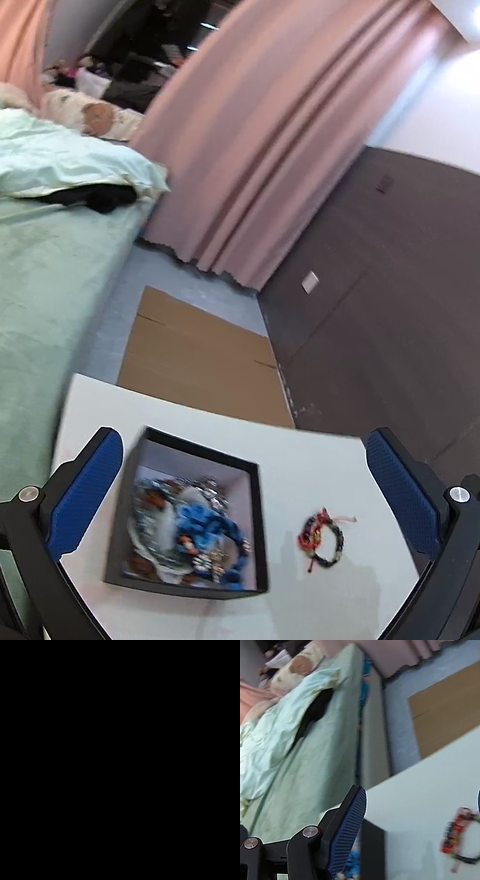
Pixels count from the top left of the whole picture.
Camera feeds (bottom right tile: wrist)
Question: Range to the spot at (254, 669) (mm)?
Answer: 2098 mm

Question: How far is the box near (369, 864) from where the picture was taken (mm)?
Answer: 261 mm

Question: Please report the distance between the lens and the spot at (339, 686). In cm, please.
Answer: 95.3 cm

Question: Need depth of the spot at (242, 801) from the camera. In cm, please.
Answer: 84.9 cm

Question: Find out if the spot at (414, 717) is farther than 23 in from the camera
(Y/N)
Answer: Y

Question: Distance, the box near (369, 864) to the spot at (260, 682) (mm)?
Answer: 2327 mm

